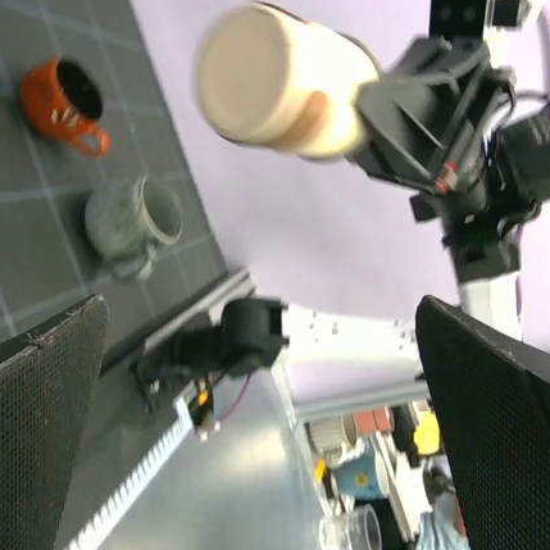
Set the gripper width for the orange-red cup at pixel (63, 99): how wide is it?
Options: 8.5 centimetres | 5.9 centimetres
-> 8.5 centimetres
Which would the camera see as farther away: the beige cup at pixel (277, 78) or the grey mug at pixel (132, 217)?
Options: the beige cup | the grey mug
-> the grey mug
